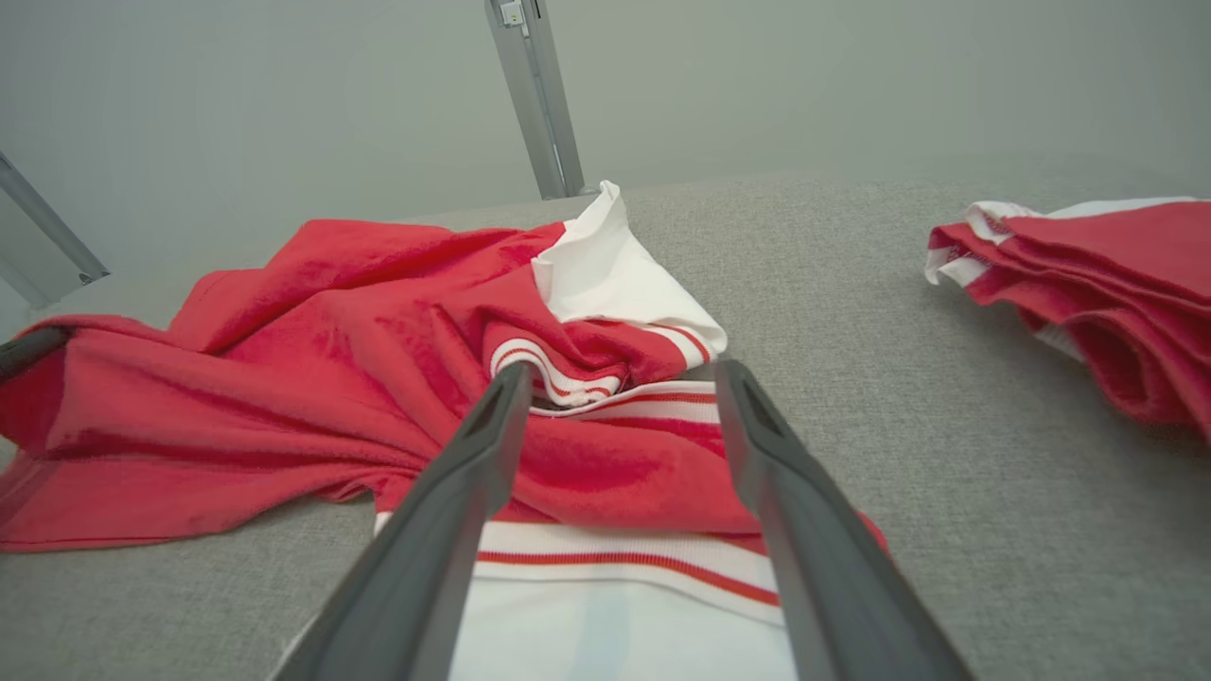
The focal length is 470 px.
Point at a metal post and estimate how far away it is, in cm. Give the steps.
Location: (535, 94)
Edges: (512, 102), (564, 90)
Apparent span = sqrt((564 - 512)^2 + (102 - 90)^2) = 53 px
Real span: about 7.5 cm
Distance = focal length * real span / apparent span = 470 * 7.5 / 53 = 66.5 cm
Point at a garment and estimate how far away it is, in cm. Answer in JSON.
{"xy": [284, 377], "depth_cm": 22.5}
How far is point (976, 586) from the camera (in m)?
0.129
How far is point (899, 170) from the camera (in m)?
0.331
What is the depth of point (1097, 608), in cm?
12.0
